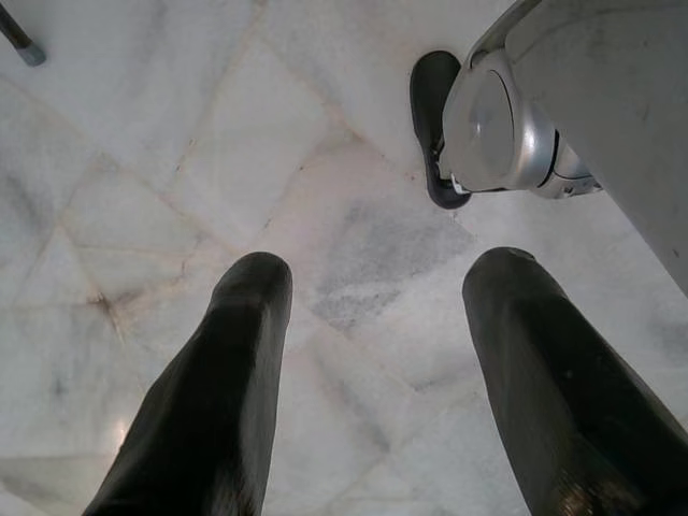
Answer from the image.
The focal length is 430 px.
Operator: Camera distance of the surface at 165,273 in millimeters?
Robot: 659
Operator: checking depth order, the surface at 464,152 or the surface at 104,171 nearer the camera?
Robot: surface at 464,152
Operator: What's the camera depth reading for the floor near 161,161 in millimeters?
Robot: 603
